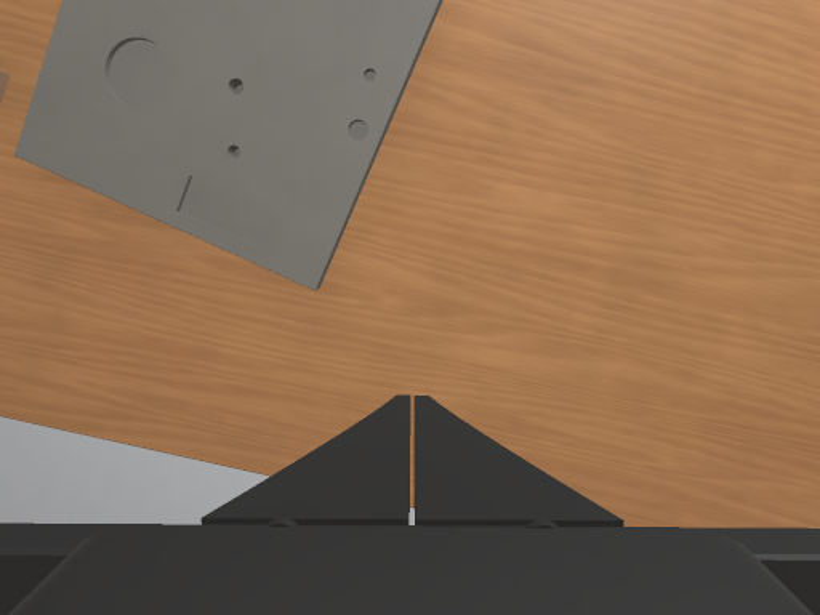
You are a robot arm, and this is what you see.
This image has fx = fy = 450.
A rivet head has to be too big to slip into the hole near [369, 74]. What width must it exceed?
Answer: 0.3 inches
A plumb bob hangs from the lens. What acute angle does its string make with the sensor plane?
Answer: 81°
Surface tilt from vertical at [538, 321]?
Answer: 90°
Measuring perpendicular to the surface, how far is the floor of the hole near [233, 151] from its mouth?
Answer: 0.4 inches
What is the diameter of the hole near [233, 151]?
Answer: 0.3 inches
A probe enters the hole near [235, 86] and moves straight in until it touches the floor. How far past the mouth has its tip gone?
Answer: 0.4 inches
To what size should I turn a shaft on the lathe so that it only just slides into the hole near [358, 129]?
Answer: 0.5 inches
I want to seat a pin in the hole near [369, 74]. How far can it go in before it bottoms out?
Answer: 0.2 inches
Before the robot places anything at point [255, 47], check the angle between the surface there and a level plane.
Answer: 0°
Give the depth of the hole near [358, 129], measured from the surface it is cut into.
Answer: 0.2 inches
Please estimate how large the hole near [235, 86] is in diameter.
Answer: 0.4 inches
